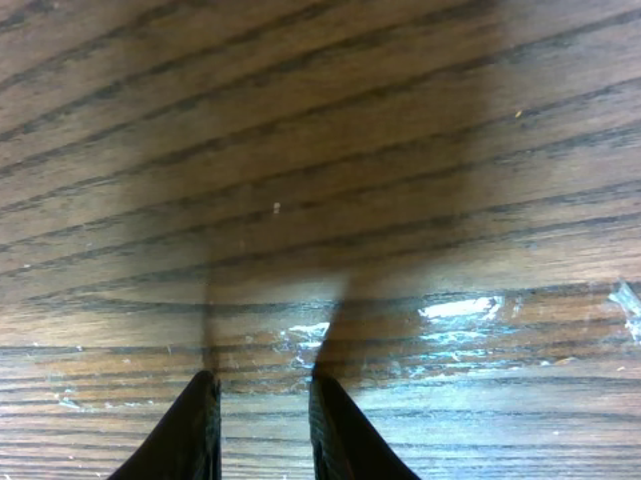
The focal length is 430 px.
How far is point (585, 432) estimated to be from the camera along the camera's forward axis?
9.6 centimetres

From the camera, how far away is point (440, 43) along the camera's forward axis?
0.210 ft

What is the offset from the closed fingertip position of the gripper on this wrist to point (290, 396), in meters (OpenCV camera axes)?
(0.003, 0.002, 0.005)

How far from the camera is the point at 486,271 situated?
81 millimetres

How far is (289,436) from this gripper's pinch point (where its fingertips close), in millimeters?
18

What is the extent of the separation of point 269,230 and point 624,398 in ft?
0.25

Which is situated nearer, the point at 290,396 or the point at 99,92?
the point at 99,92

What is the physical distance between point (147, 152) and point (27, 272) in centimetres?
4.4

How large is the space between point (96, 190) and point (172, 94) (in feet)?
0.08

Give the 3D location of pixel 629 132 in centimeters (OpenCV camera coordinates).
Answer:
(4.5, -1.6, 6.8)

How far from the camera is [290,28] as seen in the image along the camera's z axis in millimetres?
64

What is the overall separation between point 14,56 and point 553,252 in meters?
0.10

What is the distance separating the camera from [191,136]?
0.07 metres

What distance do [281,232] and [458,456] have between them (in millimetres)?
69

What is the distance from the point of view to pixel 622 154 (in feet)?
0.23

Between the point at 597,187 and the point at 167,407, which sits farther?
the point at 167,407

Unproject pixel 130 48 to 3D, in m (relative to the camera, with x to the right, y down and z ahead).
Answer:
(-0.031, -0.031, 0.067)

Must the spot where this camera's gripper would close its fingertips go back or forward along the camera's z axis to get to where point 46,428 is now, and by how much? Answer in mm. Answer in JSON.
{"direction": "forward", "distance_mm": 20}

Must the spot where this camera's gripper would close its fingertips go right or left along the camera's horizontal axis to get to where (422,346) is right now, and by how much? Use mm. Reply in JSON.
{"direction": "right", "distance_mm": 30}

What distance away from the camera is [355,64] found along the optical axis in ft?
0.22

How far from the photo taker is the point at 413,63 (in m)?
0.07

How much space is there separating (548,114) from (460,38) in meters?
0.02

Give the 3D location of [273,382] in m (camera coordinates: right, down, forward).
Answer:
(-0.011, 0.032, 0.098)

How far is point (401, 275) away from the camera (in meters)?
0.08

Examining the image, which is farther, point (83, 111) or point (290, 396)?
point (290, 396)
